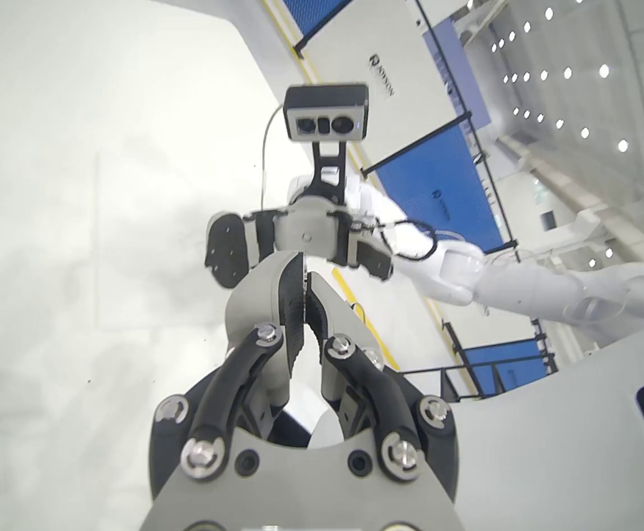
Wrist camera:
measured depth of the surface at (39, 84): 24.8 centimeters
farther from camera (the surface at (43, 422) vs the surface at (465, 154)): the surface at (465, 154)
Distance (the surface at (465, 154), the surface at (16, 302)): 340.4 centimeters
camera-to-surface at (102, 133) distance: 29.3 centimeters
more remote of the surface at (478, 334) and the surface at (16, 302): the surface at (478, 334)
measured distance the surface at (43, 422) to the surface at (39, 84): 33.2 centimeters
